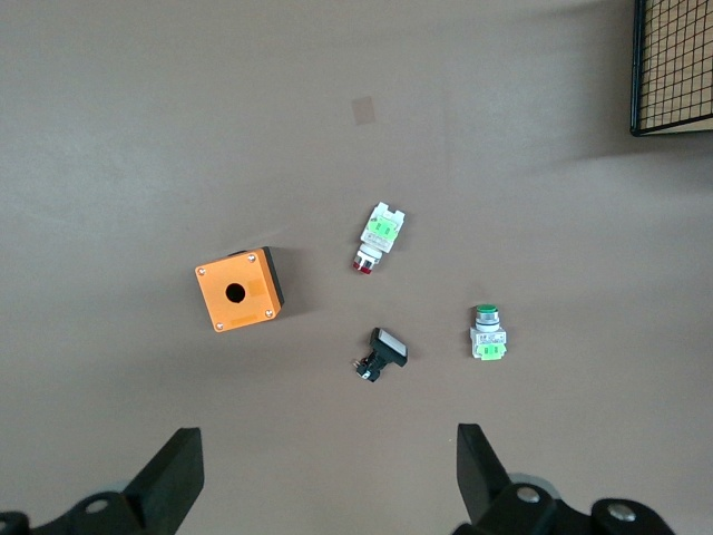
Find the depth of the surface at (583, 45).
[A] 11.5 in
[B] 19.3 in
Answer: [B]
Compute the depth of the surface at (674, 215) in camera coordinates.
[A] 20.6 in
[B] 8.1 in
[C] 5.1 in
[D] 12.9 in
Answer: [A]
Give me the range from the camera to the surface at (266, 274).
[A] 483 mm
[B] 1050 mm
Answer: [A]
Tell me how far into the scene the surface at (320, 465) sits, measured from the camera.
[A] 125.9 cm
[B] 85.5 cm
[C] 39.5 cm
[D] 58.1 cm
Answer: [D]
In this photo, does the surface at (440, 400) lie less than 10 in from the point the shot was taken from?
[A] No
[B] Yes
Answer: [A]
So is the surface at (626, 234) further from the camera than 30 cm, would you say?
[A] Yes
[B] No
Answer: [A]
